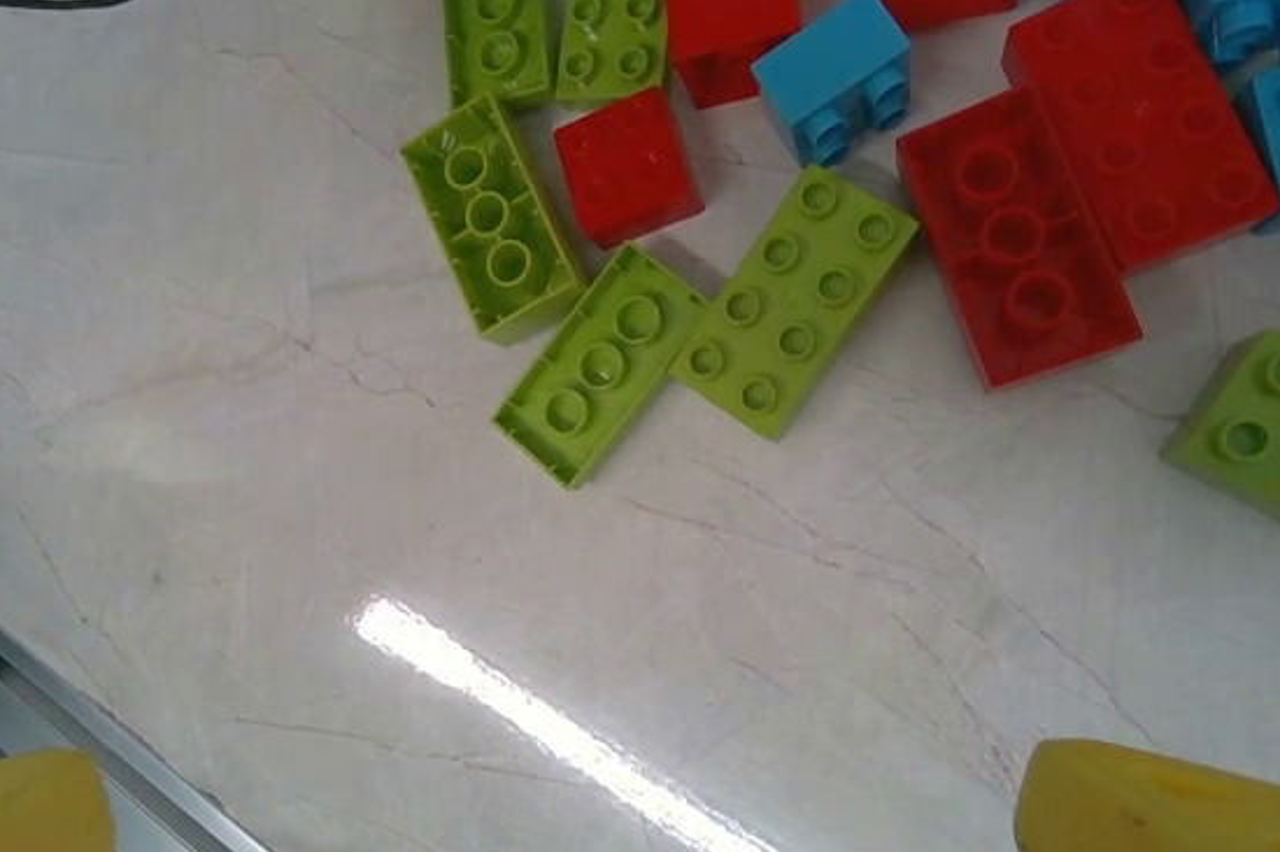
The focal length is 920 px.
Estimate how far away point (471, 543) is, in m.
0.276
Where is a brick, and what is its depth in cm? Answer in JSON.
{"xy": [1034, 287], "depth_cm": 20.6}
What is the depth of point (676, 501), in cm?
25.4
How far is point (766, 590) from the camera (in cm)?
24.4
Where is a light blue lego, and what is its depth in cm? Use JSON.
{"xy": [832, 82], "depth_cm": 21.4}
